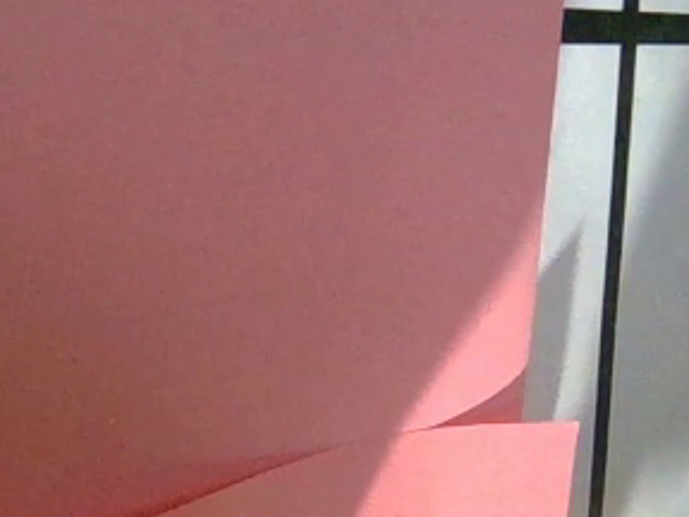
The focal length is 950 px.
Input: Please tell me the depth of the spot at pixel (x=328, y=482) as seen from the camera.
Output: 0.097 metres
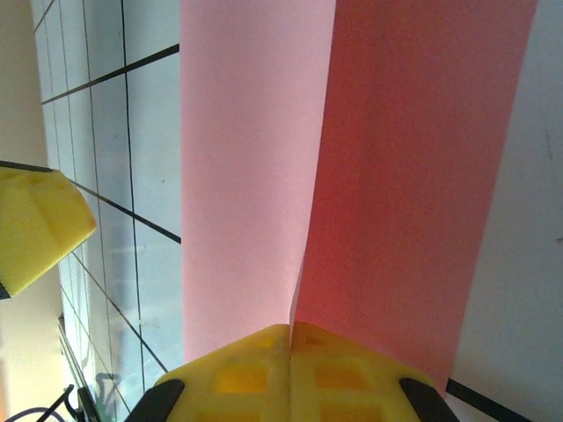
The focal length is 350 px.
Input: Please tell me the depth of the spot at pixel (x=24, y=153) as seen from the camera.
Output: 0.585 metres
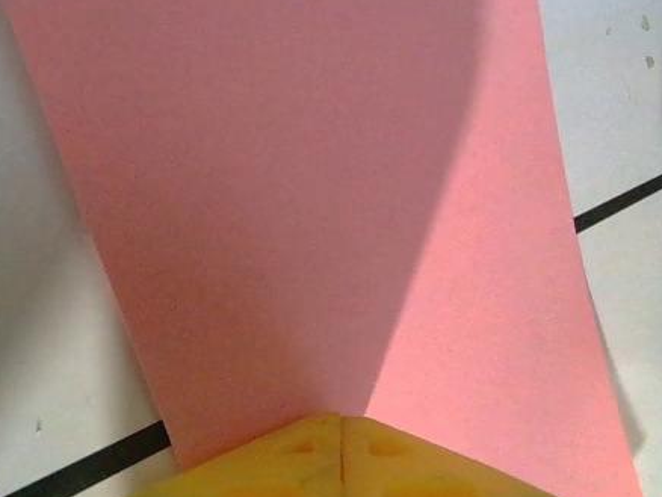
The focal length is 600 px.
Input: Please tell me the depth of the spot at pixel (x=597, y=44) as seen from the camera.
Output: 0.135 metres
